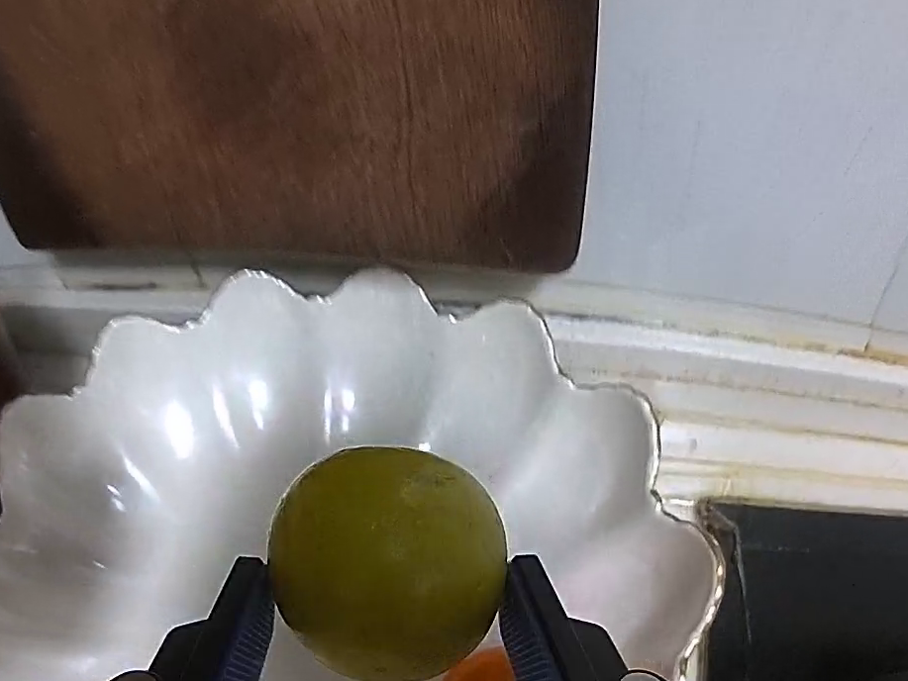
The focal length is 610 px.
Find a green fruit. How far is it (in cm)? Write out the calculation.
Pixel: (385, 548)
Opposite edges: (269, 560), (505, 570)
Size in pixels = √((505 − 269)² + (570 − 560)²) = 236 px
Physical size ≈ 4.2 cm
Depth = focal length × physical size ÷ size in pixels = 610 × 4.2 ÷ 236 = 10.9 cm
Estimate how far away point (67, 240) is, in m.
0.26
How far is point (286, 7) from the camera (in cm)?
15.7
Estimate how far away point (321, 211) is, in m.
0.21
